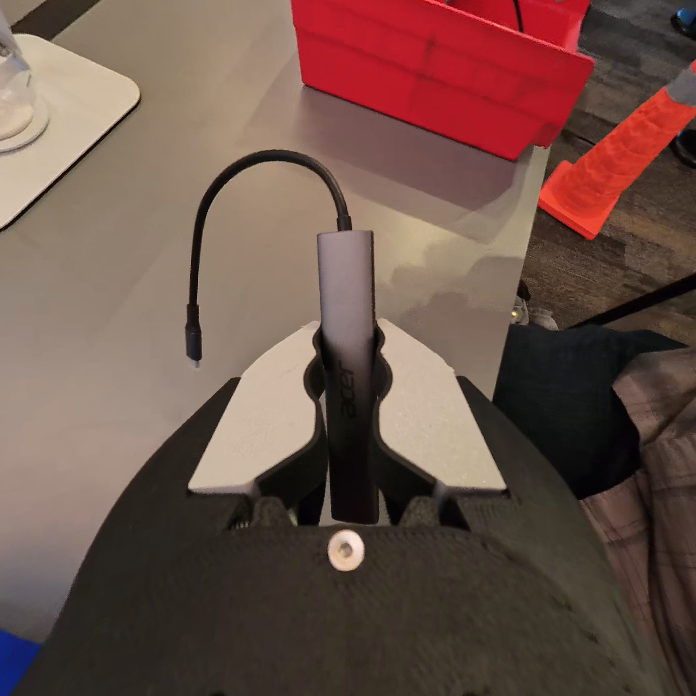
Say which is nearer to the lens: pixel (223, 174) or the hub at (346, 339).
Measured from the camera, the closer of pixel (223, 174) and the hub at (346, 339) is the hub at (346, 339).

Can you tell how far pixel (434, 478) is from the camera (millimeters)? Roughly is fine.
Pixel (434, 478) is at a depth of 64 mm.

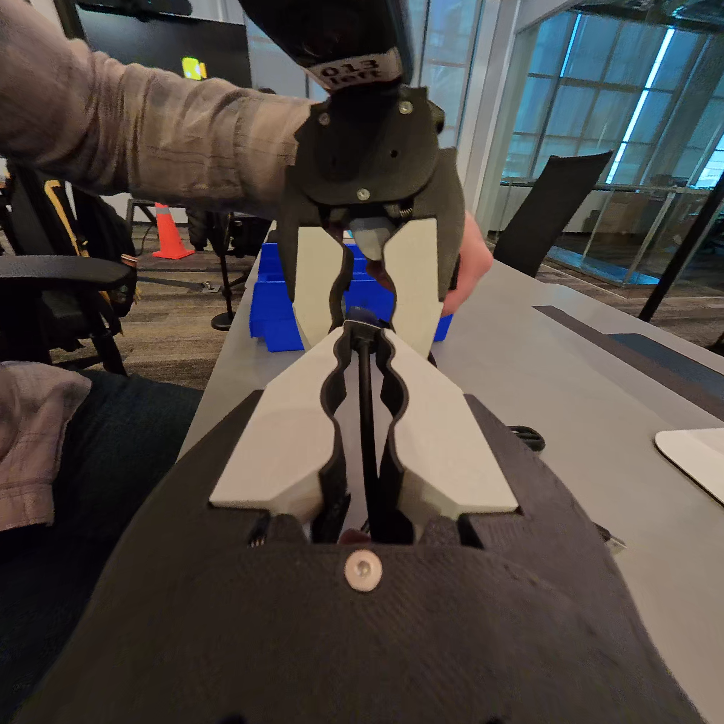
Say which is nearer to the lens: pixel (614, 170) or the silver screw at (363, 570).
Measured from the camera, the closer of pixel (614, 170) and the silver screw at (363, 570) is the silver screw at (363, 570).

Can you tell how far pixel (696, 207) is from the camera (millimeters)? Roughly is fine.
Pixel (696, 207) is at a depth of 3199 mm.

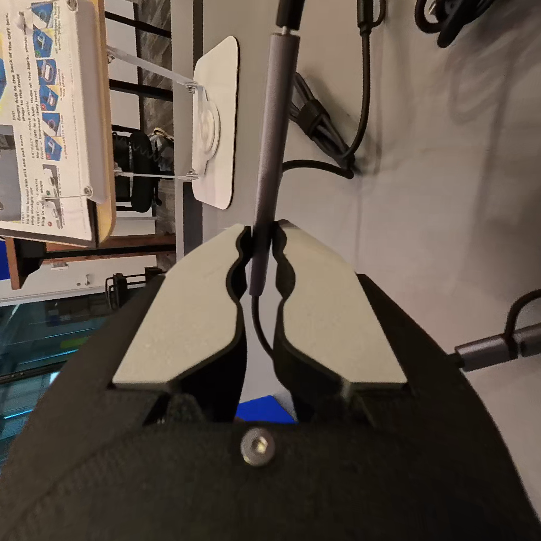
Say which is nearer to the lens: the slim grey metal hub at (273, 144) or the glossy printed instruction sheet at (5, 104).
Measured from the camera, the closer of the slim grey metal hub at (273, 144) and the glossy printed instruction sheet at (5, 104) is the slim grey metal hub.

Can you tell how far pixel (42, 121) is from the camera (millimeters)? Roughly is fine.
Pixel (42, 121) is at a depth of 325 mm.

